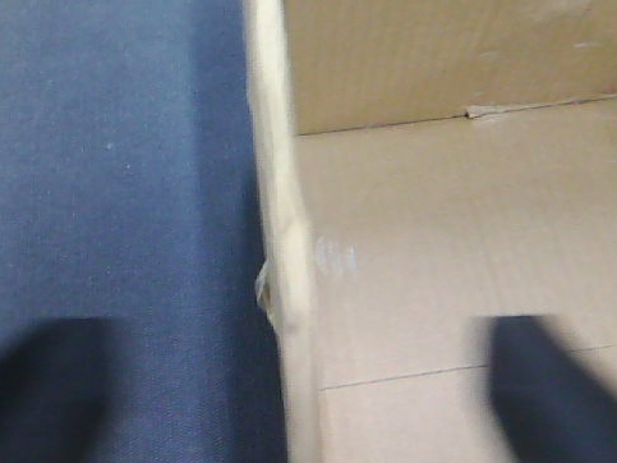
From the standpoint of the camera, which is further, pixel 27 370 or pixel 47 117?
pixel 47 117

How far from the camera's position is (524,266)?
331mm

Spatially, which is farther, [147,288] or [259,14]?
[147,288]

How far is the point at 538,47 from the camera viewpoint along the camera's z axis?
0.31 metres

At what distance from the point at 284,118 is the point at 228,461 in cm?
26.4

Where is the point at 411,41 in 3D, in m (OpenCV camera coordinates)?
(0.048, -0.089, 0.290)

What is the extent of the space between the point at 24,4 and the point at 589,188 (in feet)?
1.30

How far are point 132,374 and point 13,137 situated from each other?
0.18 metres

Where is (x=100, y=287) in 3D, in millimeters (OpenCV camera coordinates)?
(-119, 32, 364)

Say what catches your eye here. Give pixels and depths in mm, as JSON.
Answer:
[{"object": "conveyor", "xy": [64, 127], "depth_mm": 403}]

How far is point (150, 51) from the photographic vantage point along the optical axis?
16.79 inches

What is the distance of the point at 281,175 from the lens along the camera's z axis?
10.6 cm

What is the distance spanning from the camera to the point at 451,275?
1.073ft

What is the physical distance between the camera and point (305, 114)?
338mm

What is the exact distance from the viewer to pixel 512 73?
33.0 centimetres

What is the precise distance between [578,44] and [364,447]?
21.9cm

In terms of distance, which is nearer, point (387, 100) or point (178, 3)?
point (387, 100)

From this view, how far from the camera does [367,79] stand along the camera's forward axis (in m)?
0.31
